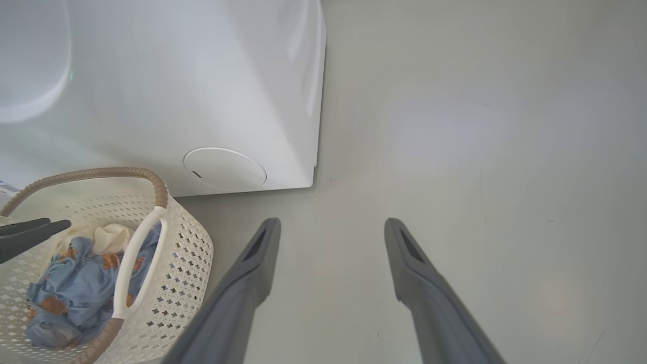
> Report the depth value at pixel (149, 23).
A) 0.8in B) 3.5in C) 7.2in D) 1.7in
C
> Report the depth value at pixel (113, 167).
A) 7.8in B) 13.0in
B
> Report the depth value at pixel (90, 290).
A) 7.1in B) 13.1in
B
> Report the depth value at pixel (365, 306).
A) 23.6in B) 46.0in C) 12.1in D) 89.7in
C
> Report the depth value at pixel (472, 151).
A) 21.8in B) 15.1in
B
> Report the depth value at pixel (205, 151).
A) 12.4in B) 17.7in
A
